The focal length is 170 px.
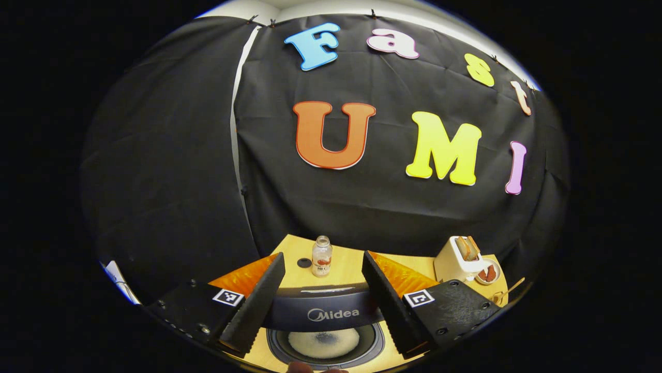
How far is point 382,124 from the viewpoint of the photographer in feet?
1.833

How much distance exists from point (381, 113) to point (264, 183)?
2.016ft

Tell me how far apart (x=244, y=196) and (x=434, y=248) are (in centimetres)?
99.6

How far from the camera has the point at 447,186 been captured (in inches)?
22.10

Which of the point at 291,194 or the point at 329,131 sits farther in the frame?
the point at 291,194

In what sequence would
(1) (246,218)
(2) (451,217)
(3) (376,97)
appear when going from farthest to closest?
(1) (246,218), (2) (451,217), (3) (376,97)

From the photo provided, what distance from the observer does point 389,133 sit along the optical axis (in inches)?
22.26

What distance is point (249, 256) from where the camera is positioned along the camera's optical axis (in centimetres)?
84.8

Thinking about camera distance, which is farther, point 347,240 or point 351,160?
point 347,240

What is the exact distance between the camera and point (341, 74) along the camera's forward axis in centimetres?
51.2

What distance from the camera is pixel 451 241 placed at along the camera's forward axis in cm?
44.4

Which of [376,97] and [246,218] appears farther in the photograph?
[246,218]

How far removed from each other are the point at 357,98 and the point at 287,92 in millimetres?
294

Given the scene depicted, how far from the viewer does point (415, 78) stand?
1.485ft

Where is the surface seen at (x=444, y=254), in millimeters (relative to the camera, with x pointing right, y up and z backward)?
(424, -280, -457)

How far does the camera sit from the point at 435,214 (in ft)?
1.959

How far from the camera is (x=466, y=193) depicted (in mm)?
546

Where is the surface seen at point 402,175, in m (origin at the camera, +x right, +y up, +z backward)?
(0.283, 0.054, -0.601)

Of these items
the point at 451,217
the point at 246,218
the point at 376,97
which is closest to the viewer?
the point at 376,97

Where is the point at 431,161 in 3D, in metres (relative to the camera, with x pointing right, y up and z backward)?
(0.399, 0.117, -0.555)

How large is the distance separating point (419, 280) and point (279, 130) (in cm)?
70.1

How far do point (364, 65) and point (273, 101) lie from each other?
0.419m

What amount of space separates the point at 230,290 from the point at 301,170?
24.71 inches
